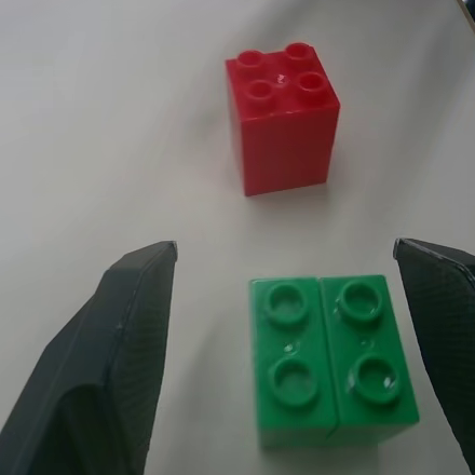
What's the grasp width for the red cube near (x=282, y=129)?
=> 32 millimetres
For the log: distance between the red cube near (x=282, y=129) and the green cube near (x=336, y=356)?
=> 71 millimetres
Tell me the actual length of the red cube near (x=282, y=129).
=> 46 millimetres
